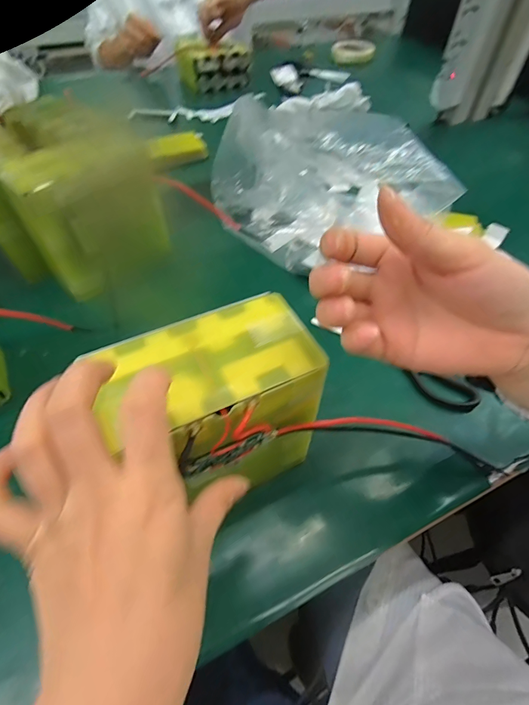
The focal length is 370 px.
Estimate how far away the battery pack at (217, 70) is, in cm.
88.7
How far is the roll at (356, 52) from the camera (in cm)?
102.9
